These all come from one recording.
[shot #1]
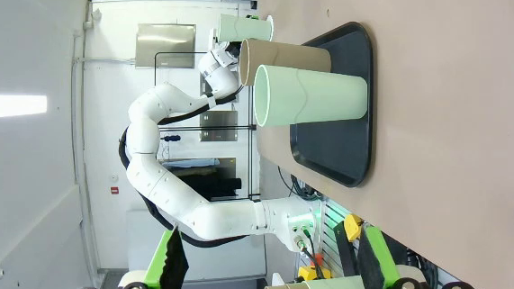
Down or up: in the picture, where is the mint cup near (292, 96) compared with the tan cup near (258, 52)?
Down
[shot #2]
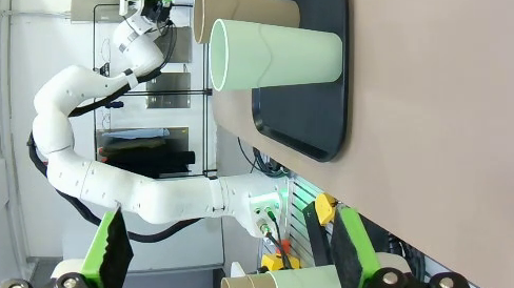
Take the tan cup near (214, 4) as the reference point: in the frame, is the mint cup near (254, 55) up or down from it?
Down
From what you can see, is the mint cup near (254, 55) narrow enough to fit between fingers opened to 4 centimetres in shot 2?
Nope
